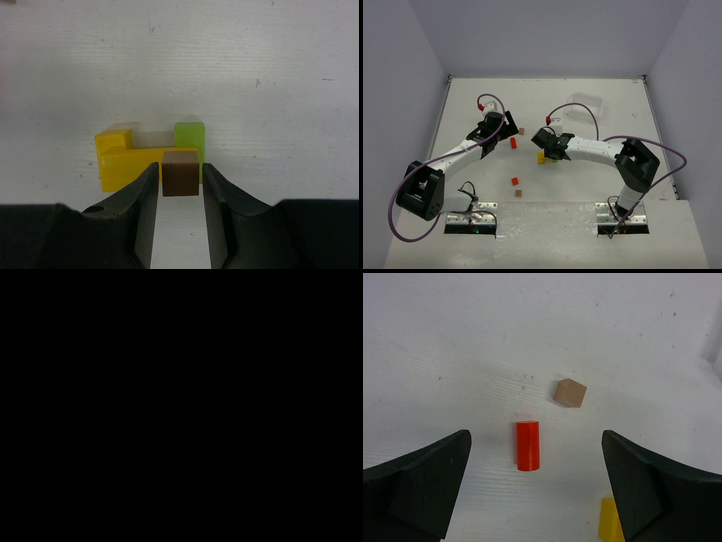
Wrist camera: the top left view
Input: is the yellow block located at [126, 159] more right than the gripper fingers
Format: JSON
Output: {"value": false}
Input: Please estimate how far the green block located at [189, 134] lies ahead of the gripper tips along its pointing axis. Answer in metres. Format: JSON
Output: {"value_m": 0.033}
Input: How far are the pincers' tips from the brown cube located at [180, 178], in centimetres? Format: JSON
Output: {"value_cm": 1.0}
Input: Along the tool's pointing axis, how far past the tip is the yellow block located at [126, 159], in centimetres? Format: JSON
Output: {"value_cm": 1.4}
